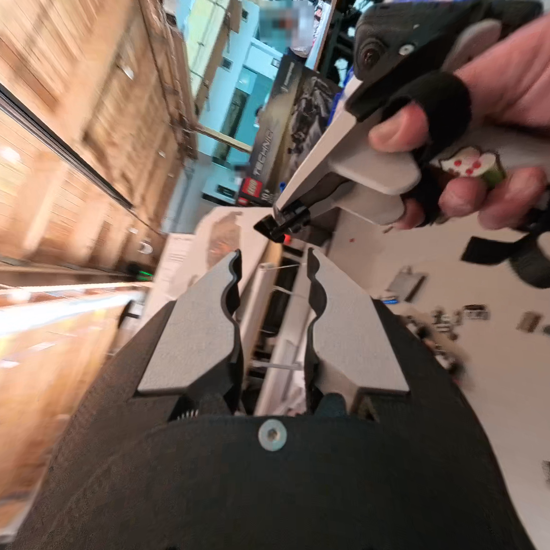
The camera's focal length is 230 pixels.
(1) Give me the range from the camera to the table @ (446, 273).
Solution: 27.0 cm.
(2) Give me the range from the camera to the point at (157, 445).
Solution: 4.8 cm.
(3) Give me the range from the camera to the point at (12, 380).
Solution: 363.6 cm.
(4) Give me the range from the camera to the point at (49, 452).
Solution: 491.0 cm.
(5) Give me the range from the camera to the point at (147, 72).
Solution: 429.3 cm.
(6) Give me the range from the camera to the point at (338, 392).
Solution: 6.6 cm.
